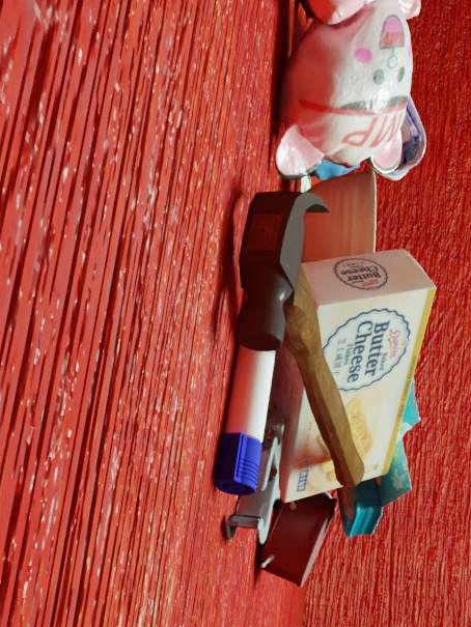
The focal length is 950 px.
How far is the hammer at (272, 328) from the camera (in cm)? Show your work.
Edges: (309, 192), (341, 483)
Actual size parallel to the image plane ≈ 19.7 cm
Size in pixels = √((341 - 309)² + (483 - 192)²) = 293 px
Distance from the camera = focal length · actual size / size in pixels = 950 · 19.7 / 293 = 63.9 cm
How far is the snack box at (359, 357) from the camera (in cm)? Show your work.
Edges: (373, 252), (309, 496)
Actual size parallel to the image plane ≈ 20.5 cm
Size in pixels = √((373 - 309)² + (496 - 252)²) = 252 px
Distance from the camera = focal length · actual size / size in pixels = 950 · 20.5 / 252 = 77.3 cm
